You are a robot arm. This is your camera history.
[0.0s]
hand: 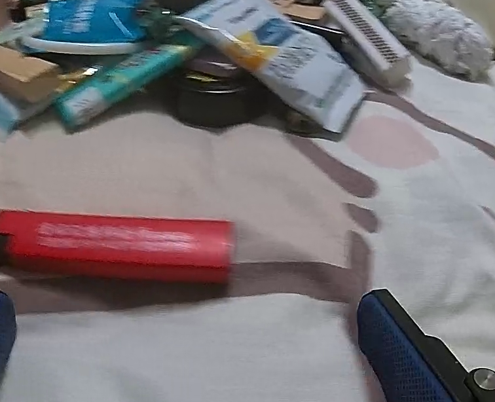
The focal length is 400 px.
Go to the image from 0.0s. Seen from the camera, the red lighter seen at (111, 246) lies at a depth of 10.9 centimeters.
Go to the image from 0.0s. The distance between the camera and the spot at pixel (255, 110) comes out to 18.2 centimeters.
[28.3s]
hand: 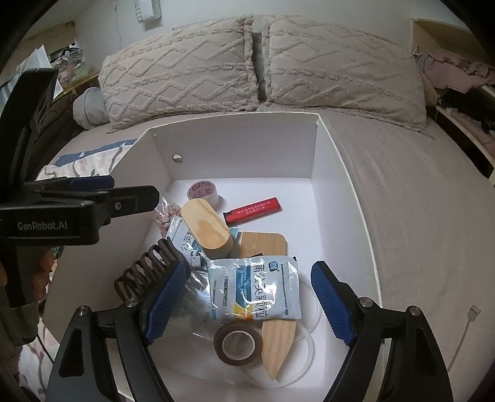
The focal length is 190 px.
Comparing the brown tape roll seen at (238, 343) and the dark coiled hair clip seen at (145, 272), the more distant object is the dark coiled hair clip.
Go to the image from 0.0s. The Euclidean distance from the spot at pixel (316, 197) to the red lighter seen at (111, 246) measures 7.2 centimeters.
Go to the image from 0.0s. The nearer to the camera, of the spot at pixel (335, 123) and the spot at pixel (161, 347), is the spot at pixel (161, 347).
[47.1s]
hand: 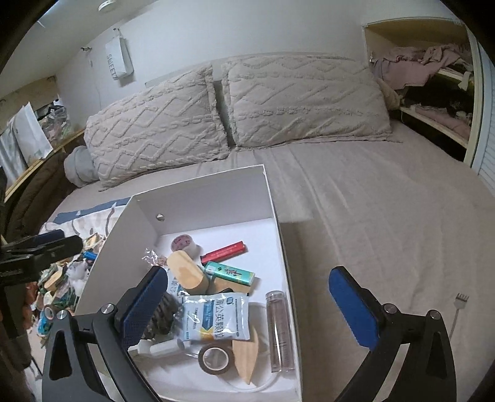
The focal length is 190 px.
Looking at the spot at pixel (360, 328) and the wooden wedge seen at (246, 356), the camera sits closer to the spot at pixel (360, 328).
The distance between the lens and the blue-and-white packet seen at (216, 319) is 20.2 centimeters.
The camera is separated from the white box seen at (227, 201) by 33.5 centimeters.
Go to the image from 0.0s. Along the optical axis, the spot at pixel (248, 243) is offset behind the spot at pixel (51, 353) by 3.3 centimeters.
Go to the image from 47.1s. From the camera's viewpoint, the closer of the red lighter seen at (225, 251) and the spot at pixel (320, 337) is the spot at pixel (320, 337).
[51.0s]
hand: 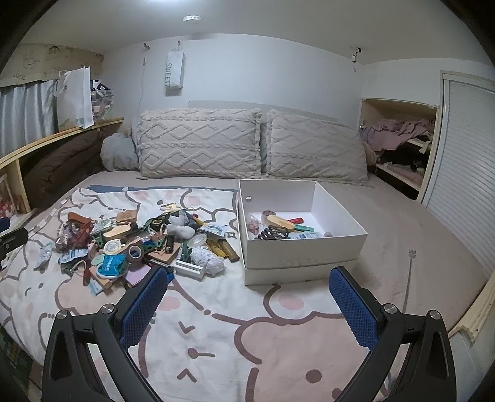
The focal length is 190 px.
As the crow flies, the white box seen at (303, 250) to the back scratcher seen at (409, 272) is 37.5 centimeters.
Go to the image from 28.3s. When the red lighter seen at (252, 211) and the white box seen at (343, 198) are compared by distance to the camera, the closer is the white box.
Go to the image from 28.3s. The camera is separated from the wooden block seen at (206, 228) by 21.2 centimeters.
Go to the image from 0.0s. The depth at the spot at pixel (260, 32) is 18.1 centimeters.
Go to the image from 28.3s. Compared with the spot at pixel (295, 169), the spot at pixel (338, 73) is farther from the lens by 15.2 centimeters.
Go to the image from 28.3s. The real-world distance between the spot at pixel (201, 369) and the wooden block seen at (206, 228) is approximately 16.0 centimeters.
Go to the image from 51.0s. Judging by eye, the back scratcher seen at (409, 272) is 38.5 centimeters from the camera.
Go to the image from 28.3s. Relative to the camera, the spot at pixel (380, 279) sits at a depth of 19.4 centimeters.
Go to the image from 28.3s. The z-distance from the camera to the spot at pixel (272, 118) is 23.0 centimeters.
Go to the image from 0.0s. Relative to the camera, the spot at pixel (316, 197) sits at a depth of 14.2 centimeters.
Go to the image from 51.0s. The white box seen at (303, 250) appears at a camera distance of 33.8 centimeters.
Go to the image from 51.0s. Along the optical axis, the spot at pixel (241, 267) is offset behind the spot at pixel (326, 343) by 17.0 centimeters.
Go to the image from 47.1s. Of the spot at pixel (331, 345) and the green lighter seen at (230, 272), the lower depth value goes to the spot at pixel (331, 345).
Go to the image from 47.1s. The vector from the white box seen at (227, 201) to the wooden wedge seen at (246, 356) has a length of 24.8 centimeters.
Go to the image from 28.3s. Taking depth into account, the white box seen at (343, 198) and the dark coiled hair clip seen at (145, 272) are 20.6 centimeters apart.
